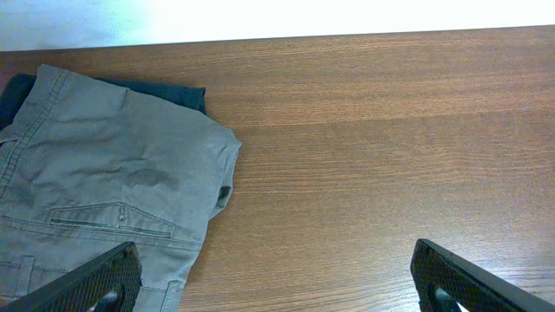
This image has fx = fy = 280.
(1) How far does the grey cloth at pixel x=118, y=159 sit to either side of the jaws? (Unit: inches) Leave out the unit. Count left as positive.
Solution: +7.5
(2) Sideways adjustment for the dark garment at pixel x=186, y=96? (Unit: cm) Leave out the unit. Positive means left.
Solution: +13.1
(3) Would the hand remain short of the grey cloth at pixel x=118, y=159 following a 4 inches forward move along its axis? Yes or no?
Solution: Yes
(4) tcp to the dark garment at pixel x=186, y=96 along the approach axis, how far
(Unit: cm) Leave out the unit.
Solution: 32.2
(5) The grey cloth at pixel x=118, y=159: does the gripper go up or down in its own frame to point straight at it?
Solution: down
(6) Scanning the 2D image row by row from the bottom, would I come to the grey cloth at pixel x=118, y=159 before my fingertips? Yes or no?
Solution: No
